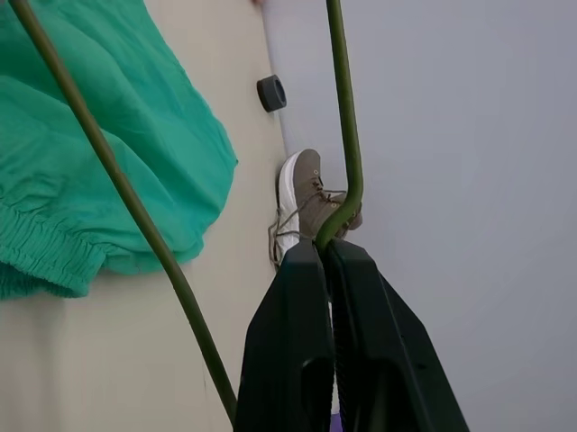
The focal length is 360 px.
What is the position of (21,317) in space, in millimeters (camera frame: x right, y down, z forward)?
(-138, 53, 184)

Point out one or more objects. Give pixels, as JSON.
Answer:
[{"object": "brown lace-up shoe", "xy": [306, 193]}]

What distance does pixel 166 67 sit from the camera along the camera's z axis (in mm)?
327

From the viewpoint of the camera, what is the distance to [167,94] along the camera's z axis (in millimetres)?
314

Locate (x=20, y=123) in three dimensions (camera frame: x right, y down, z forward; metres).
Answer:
(-0.133, -0.047, 0.177)

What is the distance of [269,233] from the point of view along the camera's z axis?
54.6 centimetres

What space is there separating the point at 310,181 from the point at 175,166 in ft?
1.125

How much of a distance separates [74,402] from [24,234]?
10.3 centimetres

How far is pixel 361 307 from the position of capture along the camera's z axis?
0.067 m

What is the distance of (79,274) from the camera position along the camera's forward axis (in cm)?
18.9

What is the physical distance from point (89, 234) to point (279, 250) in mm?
365

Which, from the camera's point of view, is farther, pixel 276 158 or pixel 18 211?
pixel 276 158

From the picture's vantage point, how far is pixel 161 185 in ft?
0.849

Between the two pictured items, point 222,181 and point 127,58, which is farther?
point 222,181

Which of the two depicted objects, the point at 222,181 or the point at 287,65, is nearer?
the point at 222,181

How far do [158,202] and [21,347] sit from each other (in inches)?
4.65

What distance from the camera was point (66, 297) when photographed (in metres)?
0.190

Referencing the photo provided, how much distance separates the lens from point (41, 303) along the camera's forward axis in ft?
0.640
